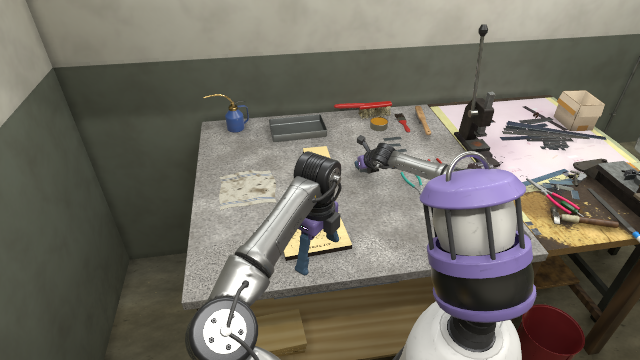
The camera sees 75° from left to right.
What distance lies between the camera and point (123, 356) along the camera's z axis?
6.314 ft

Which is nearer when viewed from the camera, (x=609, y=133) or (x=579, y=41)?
(x=579, y=41)

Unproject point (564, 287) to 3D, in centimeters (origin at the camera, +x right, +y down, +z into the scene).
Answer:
(132.0, 58.0, 224.8)

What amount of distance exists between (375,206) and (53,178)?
124.1cm

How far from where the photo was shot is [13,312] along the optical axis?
1286 mm

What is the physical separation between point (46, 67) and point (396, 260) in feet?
5.051

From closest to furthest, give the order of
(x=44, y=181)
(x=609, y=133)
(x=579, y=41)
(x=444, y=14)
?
(x=44, y=181), (x=444, y=14), (x=579, y=41), (x=609, y=133)

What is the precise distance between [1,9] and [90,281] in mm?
1120

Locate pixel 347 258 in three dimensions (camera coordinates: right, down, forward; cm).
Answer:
(8.4, 23.9, 126.7)

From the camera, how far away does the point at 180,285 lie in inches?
88.59

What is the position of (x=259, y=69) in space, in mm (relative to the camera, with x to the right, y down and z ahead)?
(-269, -491, 1852)

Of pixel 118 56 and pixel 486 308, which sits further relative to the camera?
pixel 118 56

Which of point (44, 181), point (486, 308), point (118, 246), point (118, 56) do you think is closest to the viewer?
point (486, 308)

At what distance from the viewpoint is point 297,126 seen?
1.900 meters

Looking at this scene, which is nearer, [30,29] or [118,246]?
[30,29]

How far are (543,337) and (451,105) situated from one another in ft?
3.851

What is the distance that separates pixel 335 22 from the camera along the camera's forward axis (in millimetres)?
1789

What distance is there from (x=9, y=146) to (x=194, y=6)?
0.831 meters

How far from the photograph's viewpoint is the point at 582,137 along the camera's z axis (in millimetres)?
1830

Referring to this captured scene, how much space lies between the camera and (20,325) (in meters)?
1.314

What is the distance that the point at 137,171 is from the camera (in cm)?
205.7

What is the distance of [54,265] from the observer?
1.557 metres

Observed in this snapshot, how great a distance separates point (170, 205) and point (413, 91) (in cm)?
138.9
